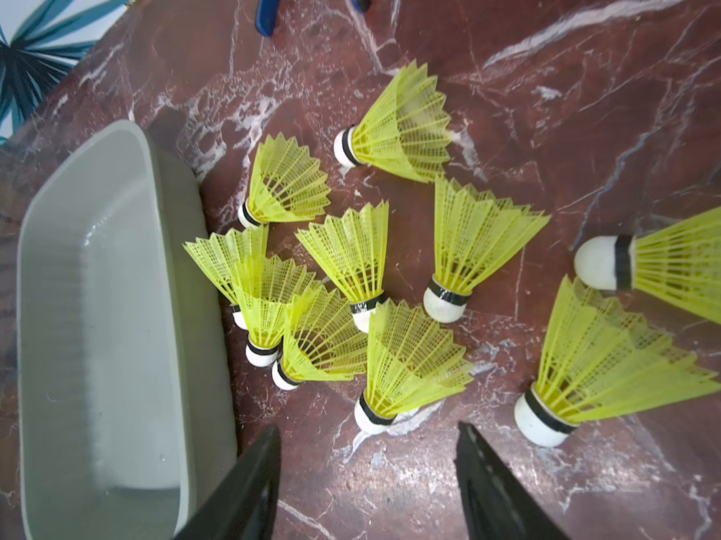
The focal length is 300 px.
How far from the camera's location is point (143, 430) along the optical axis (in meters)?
0.33

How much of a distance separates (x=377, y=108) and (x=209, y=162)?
216 mm

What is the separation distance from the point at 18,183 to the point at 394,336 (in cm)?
72.8

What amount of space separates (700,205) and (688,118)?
1.73 inches

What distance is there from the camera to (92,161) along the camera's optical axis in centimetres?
31.9

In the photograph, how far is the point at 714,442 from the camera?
0.14m

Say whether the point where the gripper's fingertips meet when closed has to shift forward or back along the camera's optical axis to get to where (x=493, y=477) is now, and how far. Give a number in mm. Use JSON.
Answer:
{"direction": "back", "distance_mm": 25}

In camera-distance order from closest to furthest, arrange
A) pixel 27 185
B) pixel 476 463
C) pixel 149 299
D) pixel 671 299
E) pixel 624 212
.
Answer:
1. pixel 476 463
2. pixel 671 299
3. pixel 624 212
4. pixel 149 299
5. pixel 27 185

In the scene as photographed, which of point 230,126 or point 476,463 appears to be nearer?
point 476,463

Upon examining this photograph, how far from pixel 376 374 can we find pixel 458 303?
0.200ft

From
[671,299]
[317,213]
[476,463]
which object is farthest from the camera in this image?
[317,213]

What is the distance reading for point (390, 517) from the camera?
208 millimetres

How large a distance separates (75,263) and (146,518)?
0.30 m

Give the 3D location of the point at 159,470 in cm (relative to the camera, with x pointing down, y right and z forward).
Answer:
(18.9, -20.3, 31.3)

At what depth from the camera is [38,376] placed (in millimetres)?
341

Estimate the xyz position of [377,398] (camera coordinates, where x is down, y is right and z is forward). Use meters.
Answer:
(0.072, 0.011, 0.184)

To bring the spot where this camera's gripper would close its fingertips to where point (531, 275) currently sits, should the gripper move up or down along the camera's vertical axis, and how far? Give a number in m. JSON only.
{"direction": "up", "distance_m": 0.047}

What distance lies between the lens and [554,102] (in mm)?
182

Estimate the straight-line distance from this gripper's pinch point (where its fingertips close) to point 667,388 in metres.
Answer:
0.12

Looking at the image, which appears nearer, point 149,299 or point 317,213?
point 317,213

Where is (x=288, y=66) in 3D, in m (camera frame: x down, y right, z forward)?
(-0.175, -0.066, 0.280)

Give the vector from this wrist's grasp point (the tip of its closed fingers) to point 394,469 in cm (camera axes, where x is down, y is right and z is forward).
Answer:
(7.8, 2.1, 11.4)

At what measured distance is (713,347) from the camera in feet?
0.47

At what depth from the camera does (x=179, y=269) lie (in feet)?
0.80

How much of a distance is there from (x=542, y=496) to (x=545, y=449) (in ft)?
0.08

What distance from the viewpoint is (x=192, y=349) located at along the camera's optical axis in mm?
236

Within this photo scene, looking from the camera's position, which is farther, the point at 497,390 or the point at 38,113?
the point at 38,113
